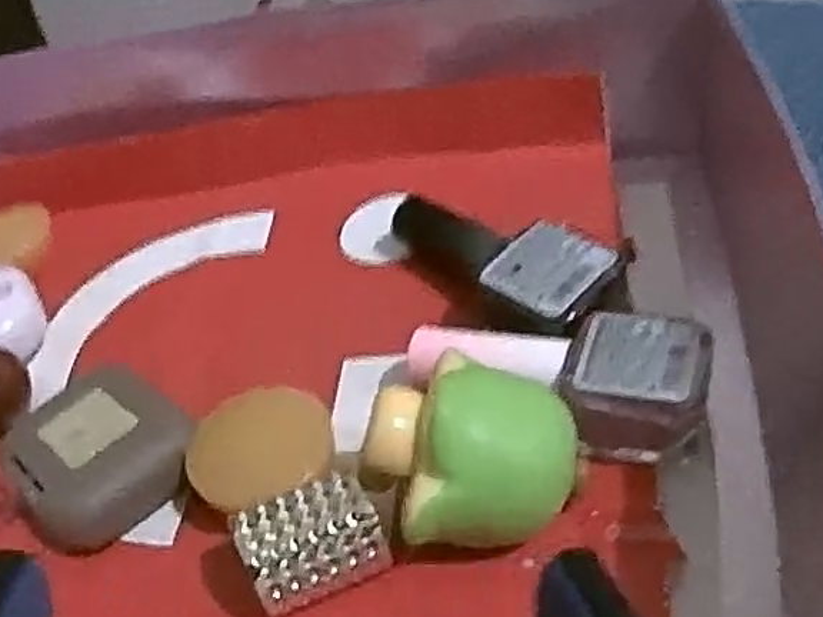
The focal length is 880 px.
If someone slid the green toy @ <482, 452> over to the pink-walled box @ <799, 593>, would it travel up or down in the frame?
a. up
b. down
b.
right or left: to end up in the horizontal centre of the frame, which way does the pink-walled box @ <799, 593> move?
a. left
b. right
a.
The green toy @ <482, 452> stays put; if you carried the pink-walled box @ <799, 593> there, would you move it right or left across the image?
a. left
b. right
a.
